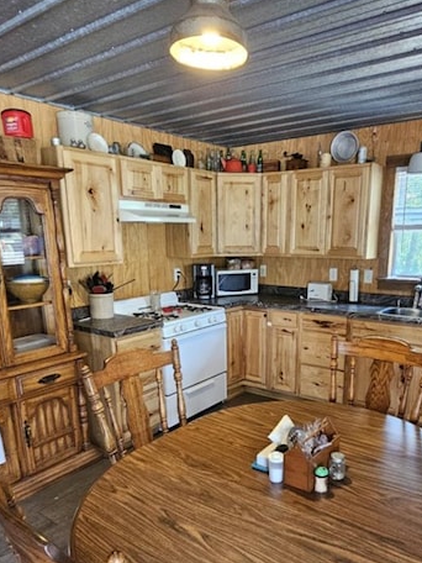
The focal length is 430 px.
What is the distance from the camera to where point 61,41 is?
2.34 metres

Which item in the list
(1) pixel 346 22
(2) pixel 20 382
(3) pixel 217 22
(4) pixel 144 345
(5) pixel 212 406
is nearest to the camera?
(3) pixel 217 22

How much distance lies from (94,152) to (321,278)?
240cm

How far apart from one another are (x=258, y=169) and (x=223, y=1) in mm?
2606

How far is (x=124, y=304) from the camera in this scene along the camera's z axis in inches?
148

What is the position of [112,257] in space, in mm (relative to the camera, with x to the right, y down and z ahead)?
(-726, -145, 3351)

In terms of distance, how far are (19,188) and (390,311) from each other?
2.92 meters

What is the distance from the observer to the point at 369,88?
291cm

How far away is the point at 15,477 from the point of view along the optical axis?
262 cm

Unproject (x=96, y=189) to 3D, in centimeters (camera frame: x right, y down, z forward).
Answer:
(-79, -61, 322)

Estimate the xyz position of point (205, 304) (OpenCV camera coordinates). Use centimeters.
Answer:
(-4, 26, 410)

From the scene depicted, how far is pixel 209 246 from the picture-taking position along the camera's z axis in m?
4.22

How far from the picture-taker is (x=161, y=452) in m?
1.56

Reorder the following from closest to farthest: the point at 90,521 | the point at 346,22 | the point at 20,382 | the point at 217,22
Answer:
1. the point at 90,521
2. the point at 217,22
3. the point at 346,22
4. the point at 20,382

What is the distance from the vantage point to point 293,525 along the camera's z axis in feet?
3.63

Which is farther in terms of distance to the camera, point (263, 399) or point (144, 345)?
point (263, 399)

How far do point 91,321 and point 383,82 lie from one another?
260 cm

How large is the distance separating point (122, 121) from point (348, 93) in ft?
6.04

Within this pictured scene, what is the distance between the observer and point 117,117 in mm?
3757

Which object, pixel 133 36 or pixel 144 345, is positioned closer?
pixel 133 36

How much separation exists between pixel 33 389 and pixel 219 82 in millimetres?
2244

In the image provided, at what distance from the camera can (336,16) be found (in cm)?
203

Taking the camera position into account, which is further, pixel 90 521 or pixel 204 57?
pixel 204 57
